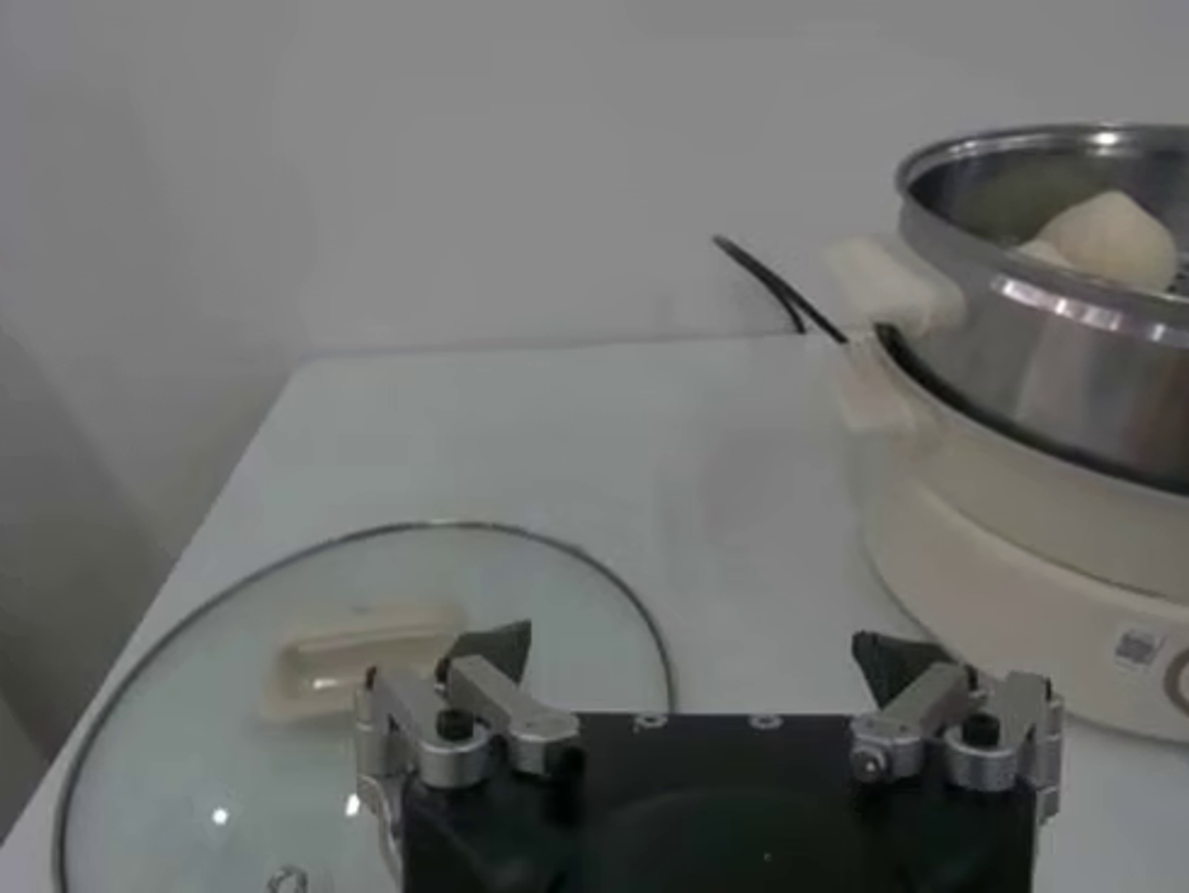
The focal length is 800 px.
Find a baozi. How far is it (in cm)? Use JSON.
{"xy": [1107, 236], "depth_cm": 42.2}
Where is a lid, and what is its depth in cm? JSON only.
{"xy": [336, 690], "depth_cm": 36.2}
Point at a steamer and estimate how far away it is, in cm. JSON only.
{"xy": [1158, 367], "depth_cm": 29.7}
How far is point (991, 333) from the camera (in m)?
0.337
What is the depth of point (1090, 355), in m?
0.310
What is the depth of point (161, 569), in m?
0.796
